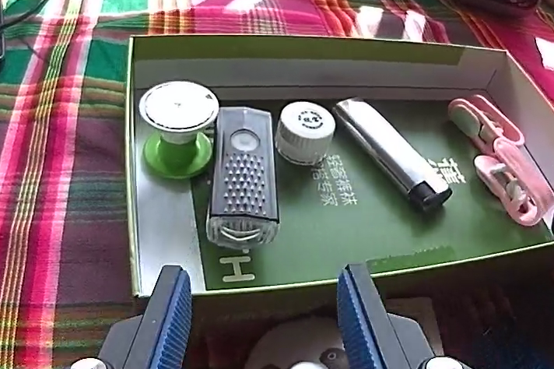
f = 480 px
The small white cap at column 306, row 126 has a width of 1.0 in.
Looking through the camera, the spool at column 177, row 112 is about 8.0 in away.
The z-distance from the camera to the small white cap at column 306, row 126 is 9.0 in.
